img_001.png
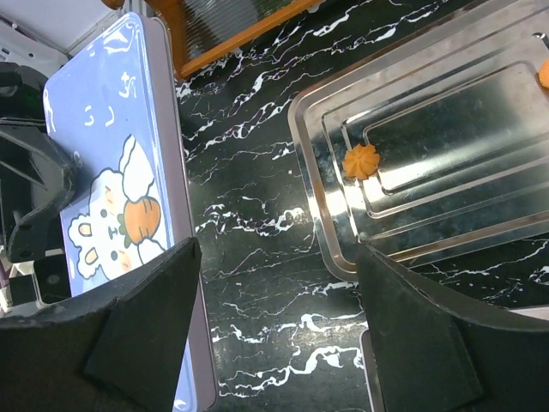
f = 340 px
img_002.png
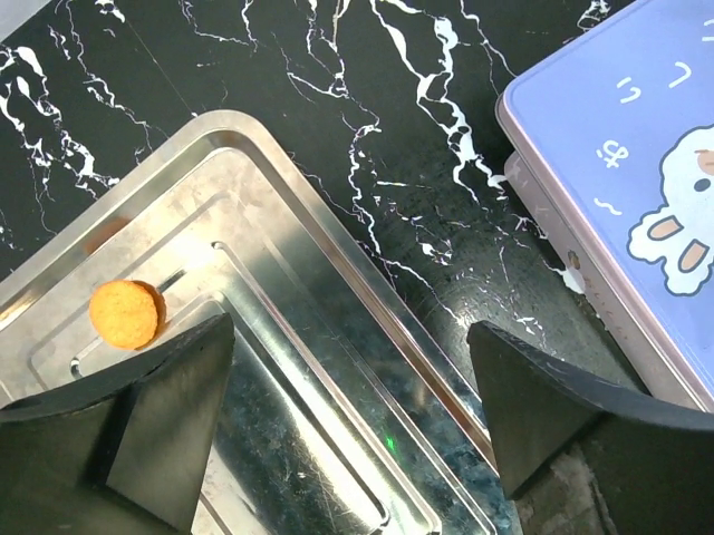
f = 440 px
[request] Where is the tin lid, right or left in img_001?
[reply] left
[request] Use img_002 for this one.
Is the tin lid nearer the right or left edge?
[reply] right
